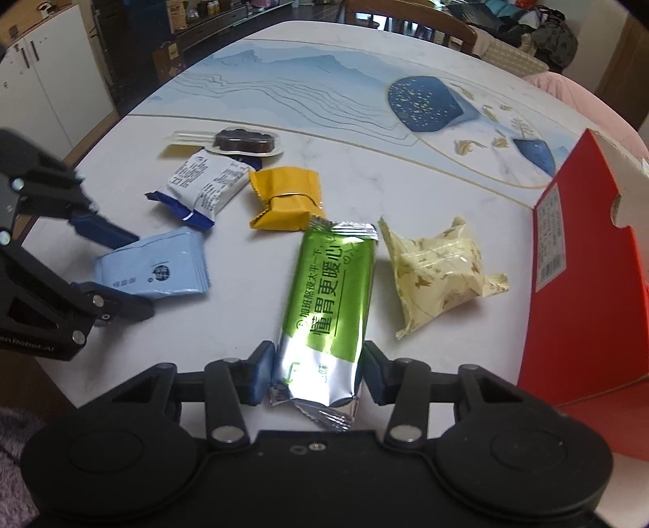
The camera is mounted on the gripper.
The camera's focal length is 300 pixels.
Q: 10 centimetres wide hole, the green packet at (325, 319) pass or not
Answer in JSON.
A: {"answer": true}
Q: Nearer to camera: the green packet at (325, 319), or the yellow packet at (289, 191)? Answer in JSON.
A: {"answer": "green packet"}
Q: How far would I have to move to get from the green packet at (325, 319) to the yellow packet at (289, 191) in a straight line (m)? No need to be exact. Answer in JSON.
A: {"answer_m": 0.10}
